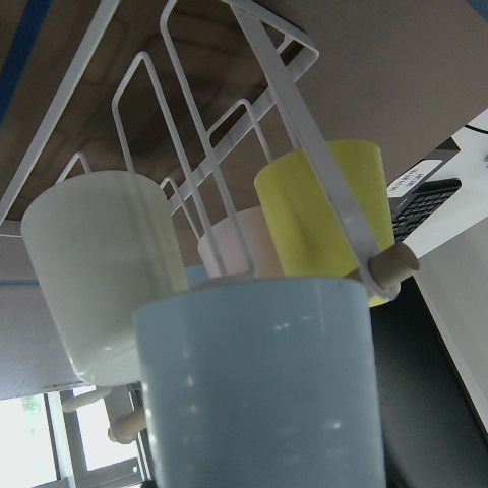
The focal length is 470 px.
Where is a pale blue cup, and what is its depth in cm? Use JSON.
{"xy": [260, 383], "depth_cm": 11.7}
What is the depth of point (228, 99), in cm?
31.9
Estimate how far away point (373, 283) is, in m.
0.181
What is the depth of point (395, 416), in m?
0.624
